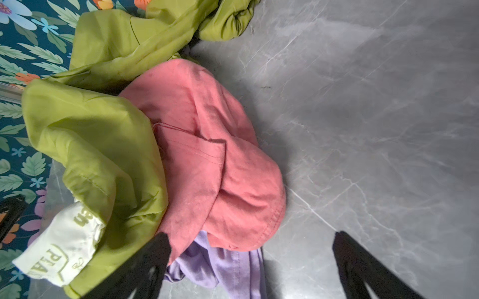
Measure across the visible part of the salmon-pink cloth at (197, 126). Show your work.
Physical size ≈ 24.3 cm
Opposite edges: (178, 58), (233, 249)
Size in the image = √((233 − 178)² + (249 − 58)²) = 199 px
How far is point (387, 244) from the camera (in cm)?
14.8
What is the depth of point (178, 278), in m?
0.22
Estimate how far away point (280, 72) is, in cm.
22.5
